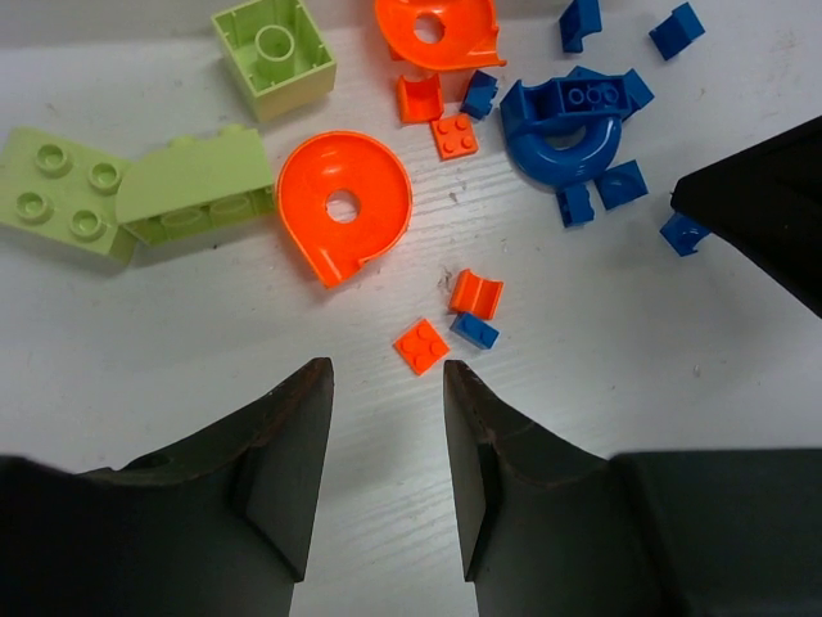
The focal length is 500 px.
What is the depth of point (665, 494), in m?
0.032
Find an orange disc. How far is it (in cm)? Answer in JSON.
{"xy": [335, 161], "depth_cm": 18.0}
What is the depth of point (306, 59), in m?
0.180
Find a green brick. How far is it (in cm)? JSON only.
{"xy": [61, 185], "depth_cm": 15.5}
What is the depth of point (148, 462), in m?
0.074
